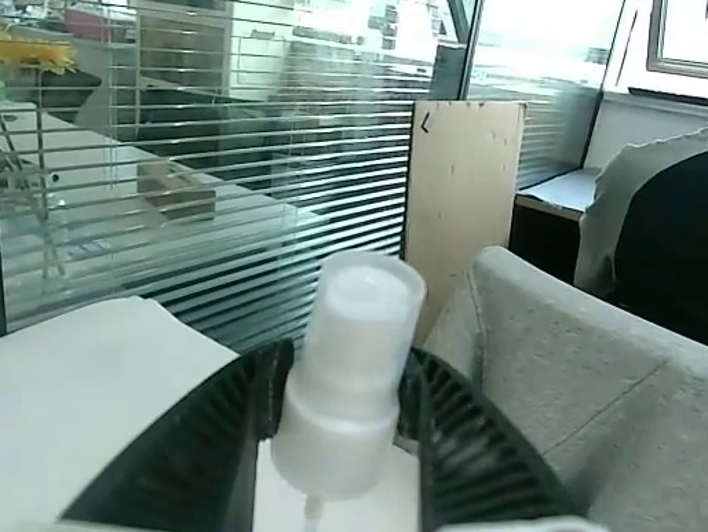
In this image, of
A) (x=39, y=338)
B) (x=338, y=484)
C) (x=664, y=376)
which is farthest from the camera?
(x=39, y=338)

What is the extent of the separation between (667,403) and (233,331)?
701 mm

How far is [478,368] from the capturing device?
588 mm

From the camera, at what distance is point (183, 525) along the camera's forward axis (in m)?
0.082

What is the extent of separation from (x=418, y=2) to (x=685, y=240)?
0.639 metres

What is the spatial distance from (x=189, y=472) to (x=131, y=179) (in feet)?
2.536

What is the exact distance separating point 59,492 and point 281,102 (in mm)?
652

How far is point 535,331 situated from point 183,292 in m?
0.568

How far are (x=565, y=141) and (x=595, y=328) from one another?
5.332 feet

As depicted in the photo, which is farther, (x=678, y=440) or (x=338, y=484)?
(x=678, y=440)

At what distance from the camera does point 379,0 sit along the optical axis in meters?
1.059

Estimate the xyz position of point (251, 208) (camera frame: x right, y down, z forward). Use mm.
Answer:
(-163, -91, 984)

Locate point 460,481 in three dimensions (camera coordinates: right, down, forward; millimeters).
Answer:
(15, 31, 89)

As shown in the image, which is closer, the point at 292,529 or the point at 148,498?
the point at 148,498

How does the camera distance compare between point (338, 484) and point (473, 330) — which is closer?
point (338, 484)

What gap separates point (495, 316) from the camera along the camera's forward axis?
55.9 cm

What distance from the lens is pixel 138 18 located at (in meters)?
0.741

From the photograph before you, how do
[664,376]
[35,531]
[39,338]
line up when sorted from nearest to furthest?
[35,531], [664,376], [39,338]

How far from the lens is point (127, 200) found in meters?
0.811

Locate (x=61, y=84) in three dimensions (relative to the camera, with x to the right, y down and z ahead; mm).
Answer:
(-326, -202, 694)

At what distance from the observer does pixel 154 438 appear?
0.322 feet

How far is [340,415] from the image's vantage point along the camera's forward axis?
4.77 inches

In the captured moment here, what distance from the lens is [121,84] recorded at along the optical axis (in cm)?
75.1
